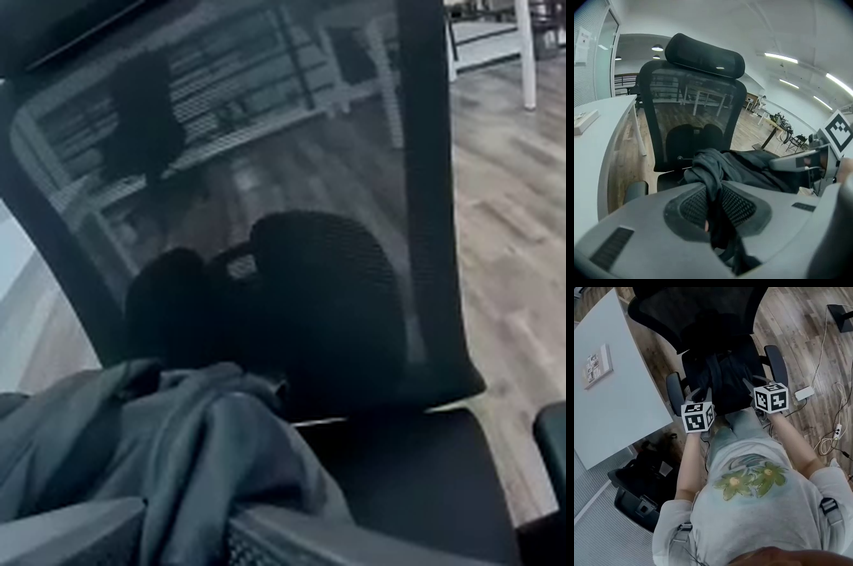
range to the point at [126, 259]: 40.9cm
closer to viewer the point at [498, 240] vs the point at [207, 103]: the point at [207, 103]
depth to the point at [65, 80]: 32.9cm
the point at [42, 355] camera range: 163.9cm
camera depth of the point at [42, 202]: 38.6cm
the point at [352, 21] distance to camera: 29.7cm
